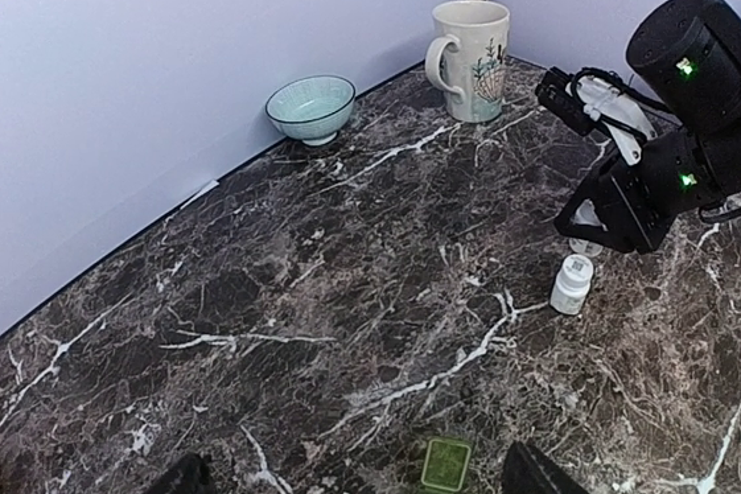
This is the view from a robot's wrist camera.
> Scanning the photo from top to bottom, do you reach the marble at x=340, y=309 after the lid at x=448, y=455?
no
> Sorting by position in the frame with the highest in the image listed first, which of the lid at x=448, y=455 or the marble at x=340, y=309 comes first?
the marble
> If this image were rotated 180 degrees, which side of the gripper would the lid at x=448, y=455 be on, left or right?
left
> If the camera may only move in a straight line, which of the lid at x=448, y=455 or the marble at x=340, y=309 is the shorter trip to bump?
the lid
